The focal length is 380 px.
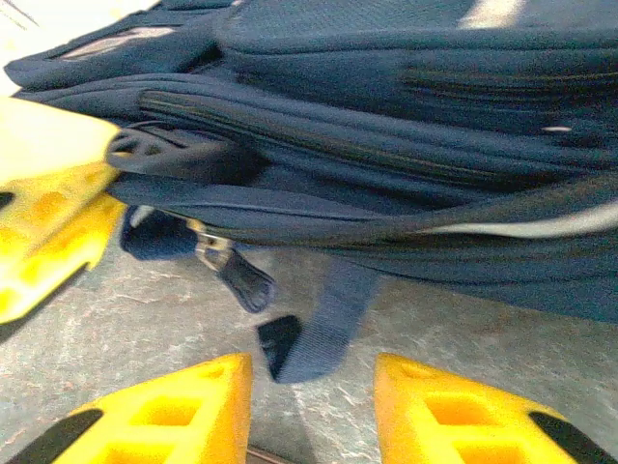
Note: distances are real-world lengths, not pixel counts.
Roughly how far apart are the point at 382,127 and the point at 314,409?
167 millimetres

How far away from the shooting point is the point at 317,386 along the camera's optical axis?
0.703 feet

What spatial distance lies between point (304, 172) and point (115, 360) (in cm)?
27.3

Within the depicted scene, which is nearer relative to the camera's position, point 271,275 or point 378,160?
point 378,160

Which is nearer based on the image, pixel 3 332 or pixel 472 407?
pixel 472 407

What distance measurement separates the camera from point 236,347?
0.252m

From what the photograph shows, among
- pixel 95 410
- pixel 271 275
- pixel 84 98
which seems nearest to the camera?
pixel 95 410

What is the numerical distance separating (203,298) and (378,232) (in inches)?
8.66

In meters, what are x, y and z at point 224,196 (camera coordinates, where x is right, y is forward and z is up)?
(-0.026, 0.110, 0.009)

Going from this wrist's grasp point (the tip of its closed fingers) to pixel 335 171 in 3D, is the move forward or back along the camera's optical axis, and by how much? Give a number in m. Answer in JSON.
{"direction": "forward", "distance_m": 0.022}

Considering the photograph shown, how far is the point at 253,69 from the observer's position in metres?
0.124

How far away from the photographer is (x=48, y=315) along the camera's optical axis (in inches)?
14.95

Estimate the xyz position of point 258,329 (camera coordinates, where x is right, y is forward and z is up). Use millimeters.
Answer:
(-36, 246, -65)

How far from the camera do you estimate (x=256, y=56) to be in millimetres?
120

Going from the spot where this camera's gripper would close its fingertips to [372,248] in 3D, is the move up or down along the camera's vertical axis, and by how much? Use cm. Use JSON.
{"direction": "up", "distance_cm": 3.0}

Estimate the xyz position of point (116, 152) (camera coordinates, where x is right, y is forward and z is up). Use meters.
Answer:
(-0.059, 0.112, 0.023)

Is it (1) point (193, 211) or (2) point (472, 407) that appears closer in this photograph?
(2) point (472, 407)

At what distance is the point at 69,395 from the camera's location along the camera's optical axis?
12.50 inches

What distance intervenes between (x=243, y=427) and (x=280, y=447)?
0.148 m

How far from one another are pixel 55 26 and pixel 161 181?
2.346 feet

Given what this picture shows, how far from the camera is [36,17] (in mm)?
605

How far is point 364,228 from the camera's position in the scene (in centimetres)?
9.5

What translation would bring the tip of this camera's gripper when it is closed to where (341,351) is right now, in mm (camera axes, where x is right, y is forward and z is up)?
(16, 120, -34)

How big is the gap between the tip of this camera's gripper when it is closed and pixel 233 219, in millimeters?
46

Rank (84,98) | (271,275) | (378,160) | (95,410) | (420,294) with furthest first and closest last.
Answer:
1. (271,275)
2. (420,294)
3. (84,98)
4. (378,160)
5. (95,410)

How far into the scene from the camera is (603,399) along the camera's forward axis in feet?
0.501

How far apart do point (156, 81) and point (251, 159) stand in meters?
0.046
